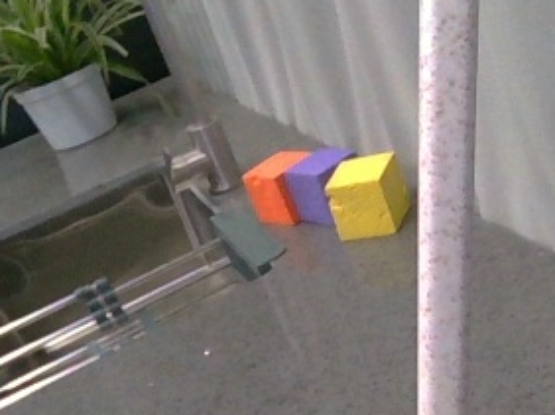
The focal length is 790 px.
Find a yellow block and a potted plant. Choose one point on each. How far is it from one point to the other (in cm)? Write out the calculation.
Yellow block: pixel (367, 191), depth: about 73.1 cm
Potted plant: pixel (44, 48), depth: about 131.7 cm
Difference across the image: about 63.0 cm
Depth difference = 131.7 - 73.1 = 58.6 cm
Straight-line distance = sqrt(difference across the image^2 + depth difference^2) = sqrt(63.0^2 + 58.6^2) = 86.0 cm
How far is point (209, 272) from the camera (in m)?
0.87
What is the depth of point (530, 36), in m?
0.52
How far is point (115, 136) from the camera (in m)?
1.44
